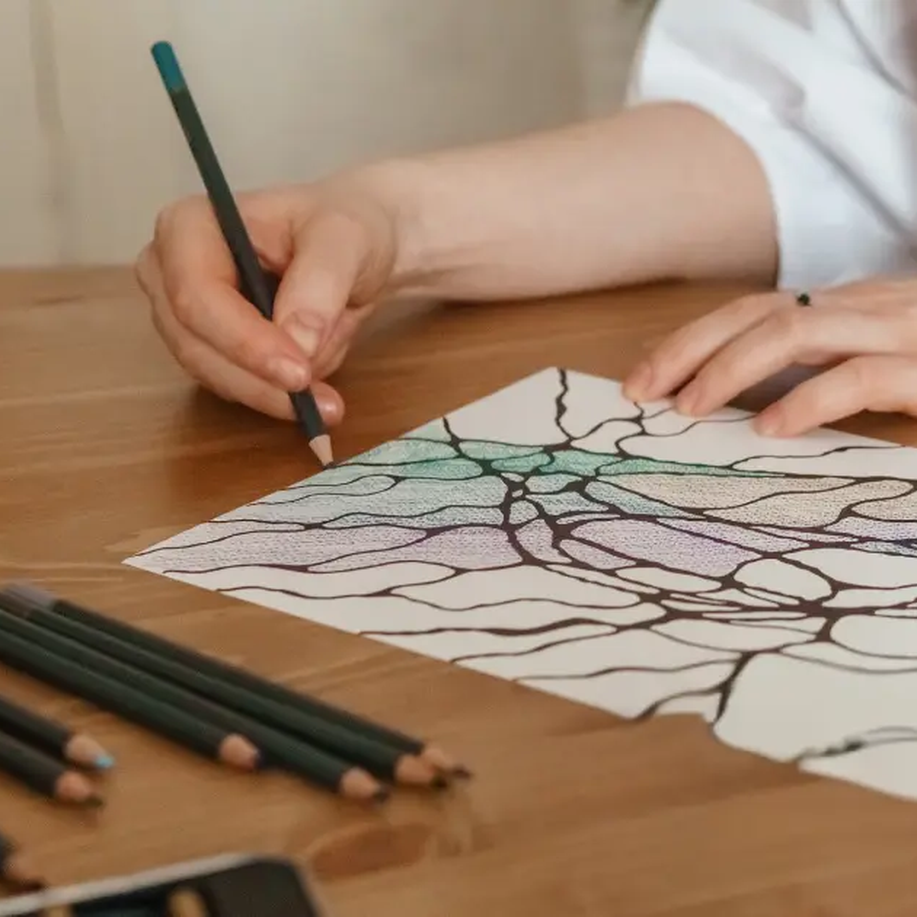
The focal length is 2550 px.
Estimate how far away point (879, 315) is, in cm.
90.9
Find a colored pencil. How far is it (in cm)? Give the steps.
Pixel: (235, 676)
Endpoints: (8, 585), (465, 767)
Apparent span = √((465 - 8)² + (767 - 585)²) = 492 px
Real span ≈ 13.4 cm
Depth = focal length · real span / apparent span = 2550 · 13.4 / 492 = 69.5 cm
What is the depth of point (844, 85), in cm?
106.7
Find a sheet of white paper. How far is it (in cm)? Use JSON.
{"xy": [775, 587], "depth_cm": 74.6}
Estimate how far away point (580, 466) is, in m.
0.838
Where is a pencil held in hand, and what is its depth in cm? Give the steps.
Pixel: (236, 230)
Endpoints: (159, 42), (326, 465)
Apparent span = √((326 - 159)² + (465 - 42)²) = 455 px
Real span ≈ 16.1 cm
Depth = focal length · real span / apparent span = 2550 · 16.1 / 455 = 90.2 cm
